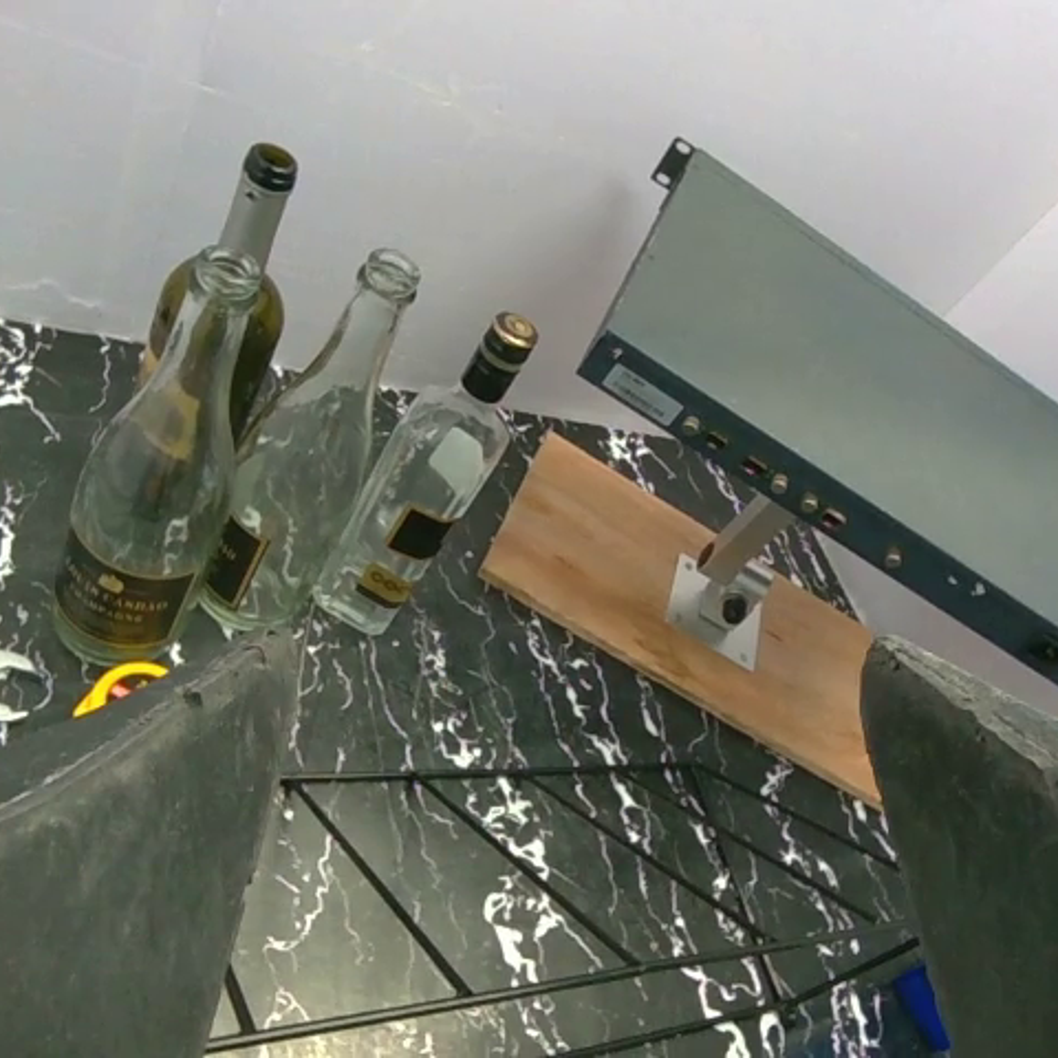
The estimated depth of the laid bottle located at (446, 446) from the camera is 59.5 centimeters.
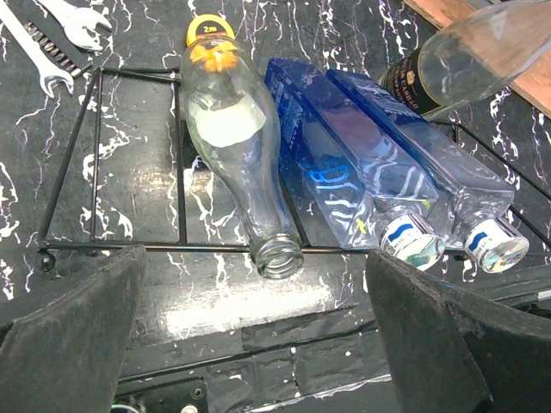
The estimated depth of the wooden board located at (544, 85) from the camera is 62.1 centimeters.
